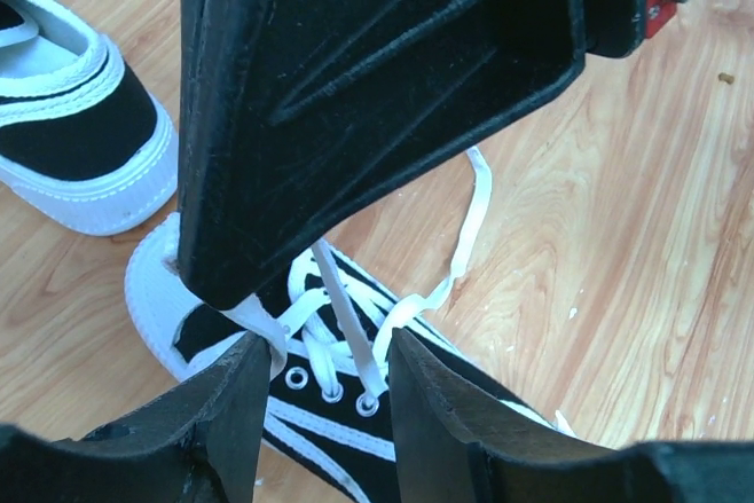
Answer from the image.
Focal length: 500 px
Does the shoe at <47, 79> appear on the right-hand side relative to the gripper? No
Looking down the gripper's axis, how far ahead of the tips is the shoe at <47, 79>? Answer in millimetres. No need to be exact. 94
